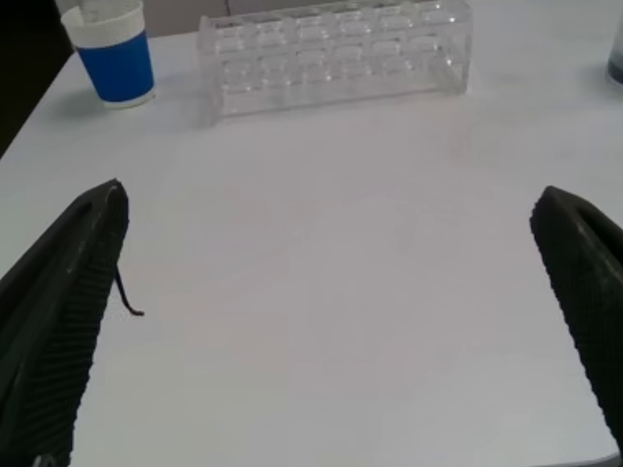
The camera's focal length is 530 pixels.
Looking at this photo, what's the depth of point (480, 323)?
0.304 m
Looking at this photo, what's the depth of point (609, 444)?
0.250 m
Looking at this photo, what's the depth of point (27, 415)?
0.070 m
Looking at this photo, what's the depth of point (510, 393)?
0.272 m
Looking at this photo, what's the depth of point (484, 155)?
0.419 m
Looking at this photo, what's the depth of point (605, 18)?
0.589 m
